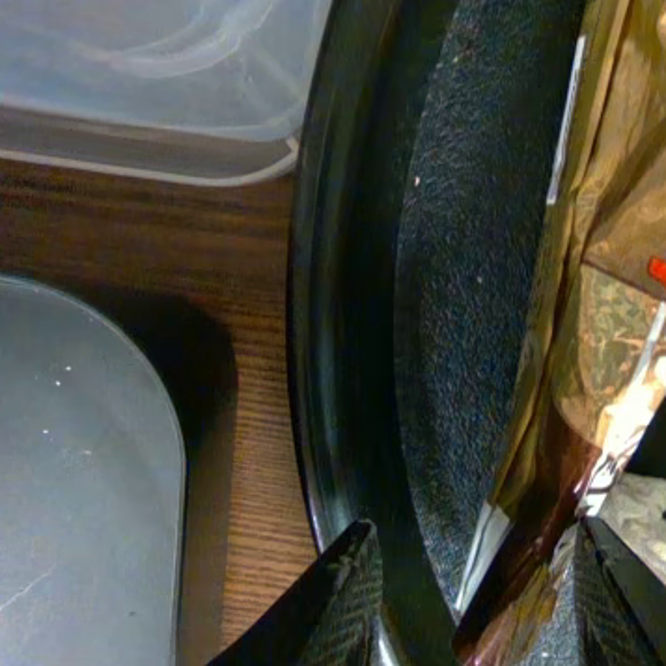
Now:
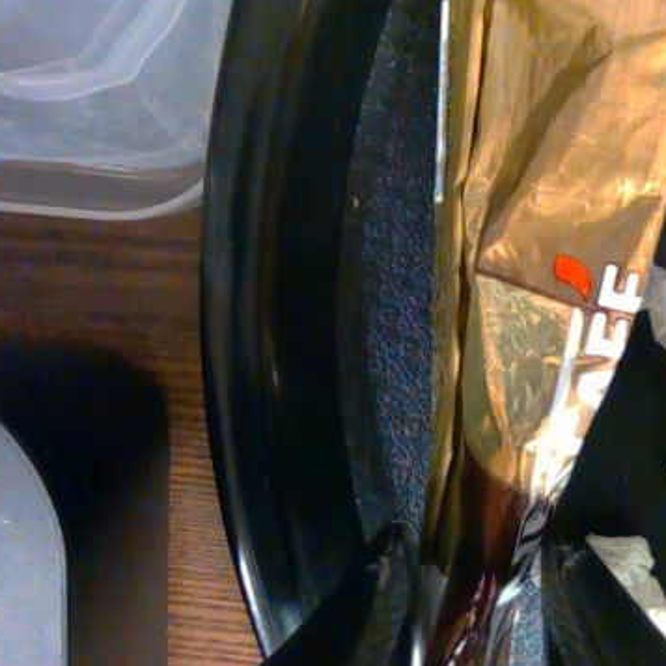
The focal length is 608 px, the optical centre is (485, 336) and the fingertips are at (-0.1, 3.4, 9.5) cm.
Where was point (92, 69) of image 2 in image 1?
[194, 50]
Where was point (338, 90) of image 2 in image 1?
[409, 81]
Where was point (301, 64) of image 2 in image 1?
[383, 56]
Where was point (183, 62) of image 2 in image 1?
[275, 47]
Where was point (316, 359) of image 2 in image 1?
[376, 317]
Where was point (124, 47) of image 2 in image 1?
[222, 31]
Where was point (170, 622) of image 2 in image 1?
[229, 550]
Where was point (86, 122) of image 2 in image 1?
[188, 98]
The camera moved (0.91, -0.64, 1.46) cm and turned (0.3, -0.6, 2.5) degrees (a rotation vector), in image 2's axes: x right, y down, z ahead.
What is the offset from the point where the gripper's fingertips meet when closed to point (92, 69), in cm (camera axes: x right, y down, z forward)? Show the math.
Match in image 1: (194, 50)
Lens distortion: small
With the camera's turn undone = (194, 50) rotated by (-0.3, 0.6, -2.5) degrees = (190, 68)
Disparity in x = 190 − 92 = 98 px
Pixels from centre = 190 − 485 = -295 px
Depth = (focal length × move right − pixels from centre × move ahead) / disparity = (608 × 0.91 − (-295) × 1.46) / 98 = (553.28 − (-430.7)) / 98 = 983.98 / 98 = 10.0 cm
Right of the camera = (x − centre x) × depth / focal length = (92 − 485) × 10.0 / 608 = -6.5 cm
Down from the camera = (y − centre y) × depth / focal length = (69 − 336) × 10.0 / 608 = -4.4 cm
Offset = (right, down, depth) − fingertips = (-6.5, -4.4, 10.0) − (-0.1, 3.4, 9.5) = (-6.4, -7.8, 0.5) cm
Between the fingers? no
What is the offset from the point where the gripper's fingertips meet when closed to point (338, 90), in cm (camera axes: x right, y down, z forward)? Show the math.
Match in image 1: (409, 81)
Lens distortion: small
With the camera's turn undone = (409, 81) rotated by (-0.3, 0.6, -2.5) degrees = (405, 88)
Disparity in x = 405 − 338 = 67 px
Pixels from centre = 405 − 485 = -80 px
Depth = (focal length × move right − pixels from centre × move ahead) / disparity = (608 × 0.91 − (-80) × 1.46) / 67 = (553.28 − (-116.8)) / 67 = 670.08 / 67 = 10.0 cm
Right of the camera = (x − centre x) × depth / focal length = (338 − 485) × 10.0 / 608 = -2.4 cm
Down from the camera = (y − centre y) × depth / focal length = (90 − 336) × 10.0 / 608 = -4.0 cm
Offset = (right, down, depth) − fingertips = (-2.4, -4.0, 10.0) − (-0.1, 3.4, 9.5) = (-2.3, -7.4, 0.5) cm
Between the fingers? no
